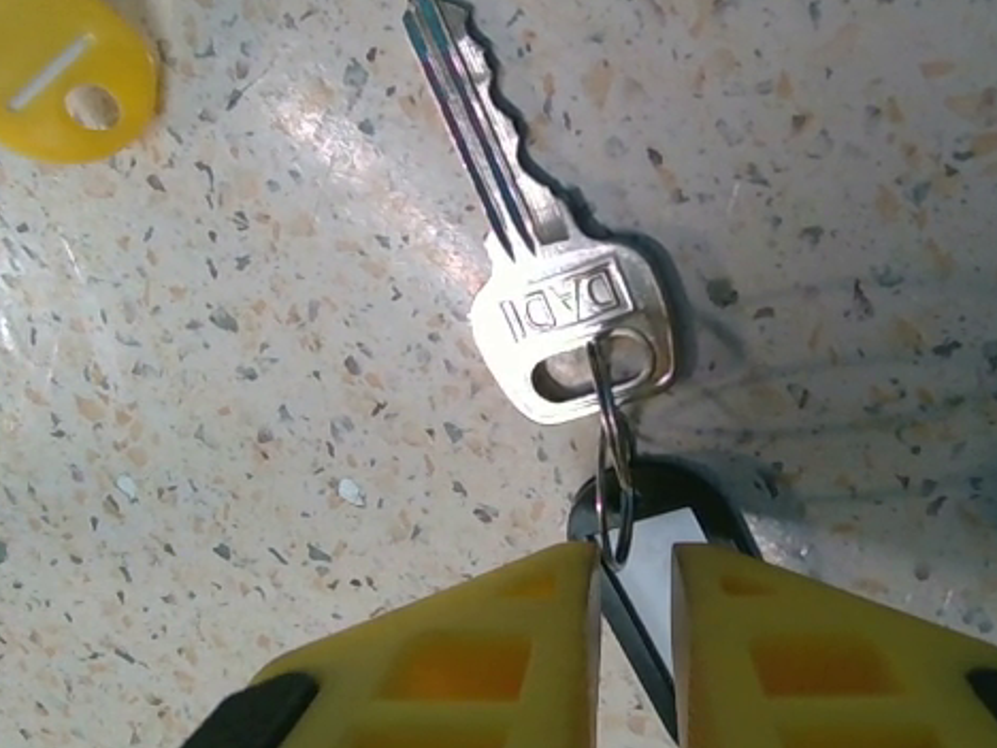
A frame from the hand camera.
Question: Which way would a fan aimed from the yellow tag seen at (x=35, y=54) at the silver key seen at (x=535, y=280) push the air, right or left as seen by the camera?
Answer: right

Question: In a horizontally flipped copy of this photo, is the silver key seen at (x=535, y=280) to the left or right of the yellow tag seen at (x=35, y=54)?
Answer: left

